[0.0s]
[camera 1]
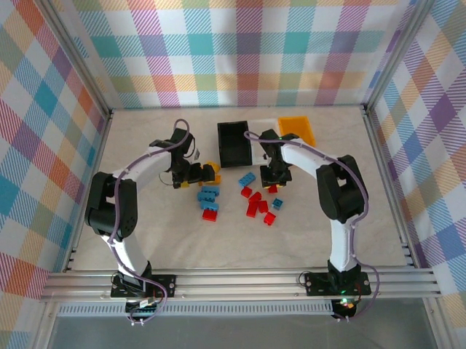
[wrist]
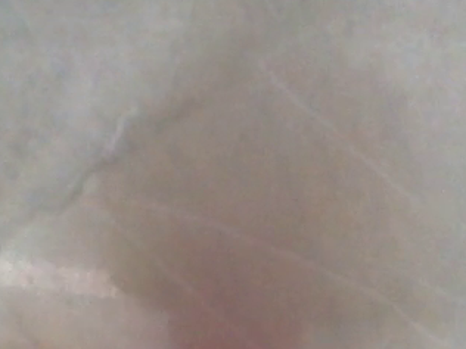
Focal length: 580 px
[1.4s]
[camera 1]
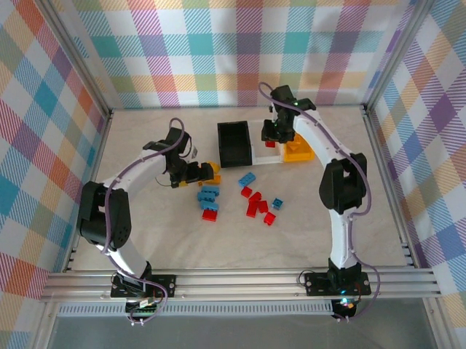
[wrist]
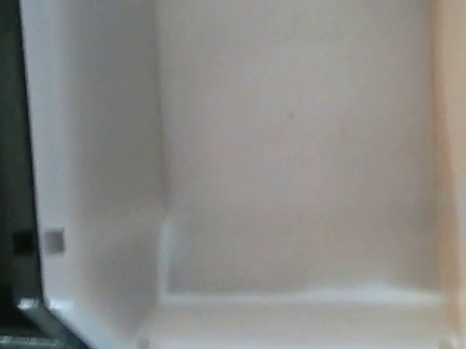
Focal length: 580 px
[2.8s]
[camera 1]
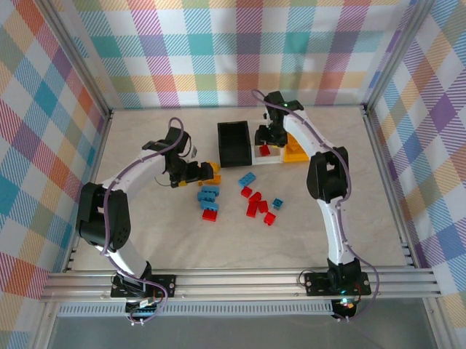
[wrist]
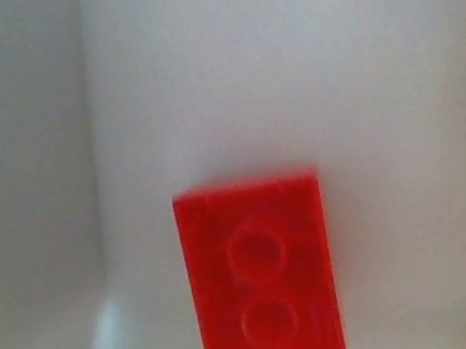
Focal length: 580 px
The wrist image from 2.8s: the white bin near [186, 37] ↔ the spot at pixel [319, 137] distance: 41 mm.
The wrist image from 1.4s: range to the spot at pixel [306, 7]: 212 mm.
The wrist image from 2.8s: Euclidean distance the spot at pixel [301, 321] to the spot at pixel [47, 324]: 56 mm.
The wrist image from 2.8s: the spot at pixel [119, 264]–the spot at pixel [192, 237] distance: 40 mm.
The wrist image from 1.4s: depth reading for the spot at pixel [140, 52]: 205 mm.
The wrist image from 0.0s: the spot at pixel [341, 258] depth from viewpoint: 101 mm.
